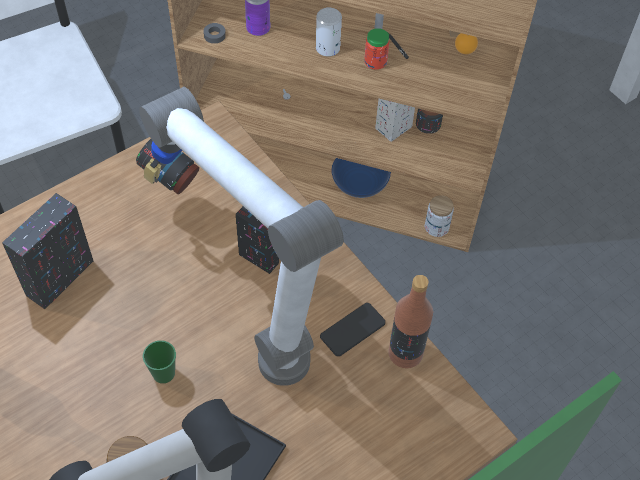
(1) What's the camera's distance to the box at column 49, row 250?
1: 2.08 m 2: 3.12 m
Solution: 1
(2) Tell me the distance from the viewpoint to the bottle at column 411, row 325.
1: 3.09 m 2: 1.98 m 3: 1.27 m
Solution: 2
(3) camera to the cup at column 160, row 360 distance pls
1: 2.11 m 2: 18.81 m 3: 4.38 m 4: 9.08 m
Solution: 1
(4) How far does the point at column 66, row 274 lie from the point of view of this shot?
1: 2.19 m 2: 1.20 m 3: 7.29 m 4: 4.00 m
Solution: 1
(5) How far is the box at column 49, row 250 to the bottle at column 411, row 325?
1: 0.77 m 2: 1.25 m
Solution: 1
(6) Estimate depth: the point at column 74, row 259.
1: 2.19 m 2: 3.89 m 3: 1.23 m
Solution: 1
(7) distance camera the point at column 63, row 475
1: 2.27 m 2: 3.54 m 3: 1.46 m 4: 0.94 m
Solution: 3
